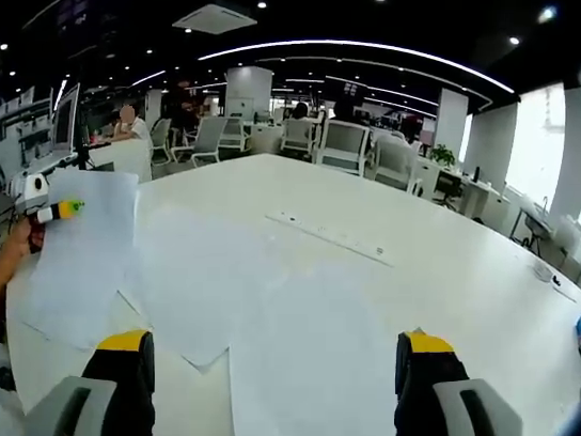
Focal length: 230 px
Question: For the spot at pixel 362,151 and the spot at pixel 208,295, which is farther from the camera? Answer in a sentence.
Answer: Comparing how far the spot at pixel 362,151 and the spot at pixel 208,295 are from the camera, the farther is the spot at pixel 362,151.

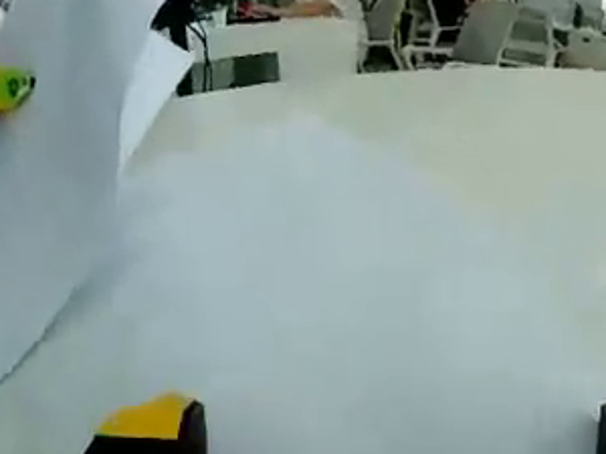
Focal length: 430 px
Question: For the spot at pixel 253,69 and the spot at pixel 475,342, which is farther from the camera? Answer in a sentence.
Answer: Comparing how far the spot at pixel 253,69 and the spot at pixel 475,342 are from the camera, the farther is the spot at pixel 253,69.

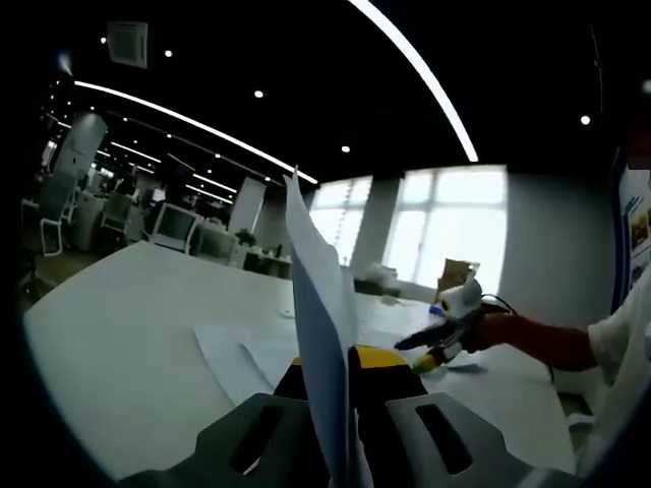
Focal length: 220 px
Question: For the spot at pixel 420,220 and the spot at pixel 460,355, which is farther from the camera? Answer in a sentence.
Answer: Comparing how far the spot at pixel 420,220 and the spot at pixel 460,355 are from the camera, the farther is the spot at pixel 420,220.

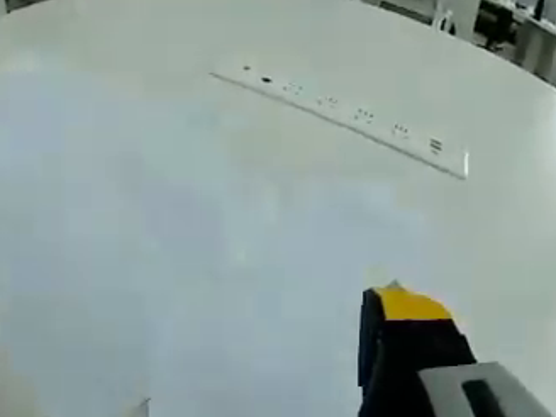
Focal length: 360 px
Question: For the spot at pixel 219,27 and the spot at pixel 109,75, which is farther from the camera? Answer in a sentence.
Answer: Comparing how far the spot at pixel 219,27 and the spot at pixel 109,75 are from the camera, the farther is the spot at pixel 219,27.

